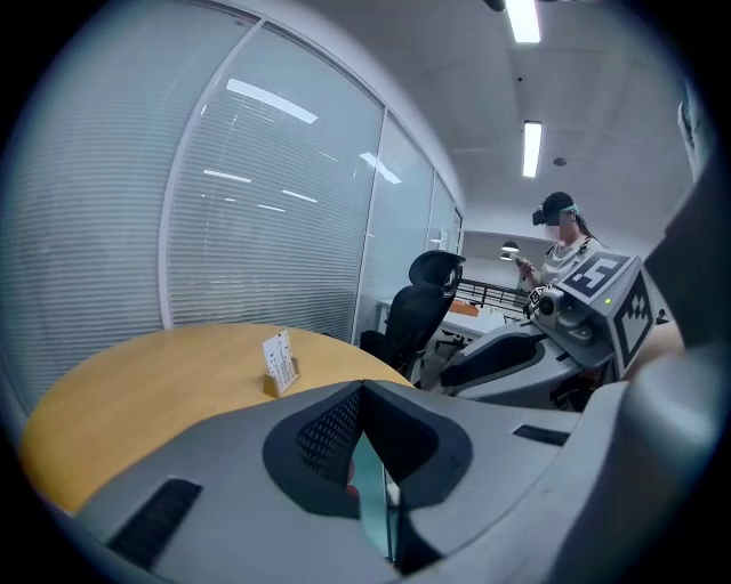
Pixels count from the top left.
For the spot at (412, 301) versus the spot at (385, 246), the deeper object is the spot at (385, 246).
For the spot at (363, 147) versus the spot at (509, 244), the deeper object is the spot at (509, 244).
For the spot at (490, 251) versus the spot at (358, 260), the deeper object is the spot at (490, 251).
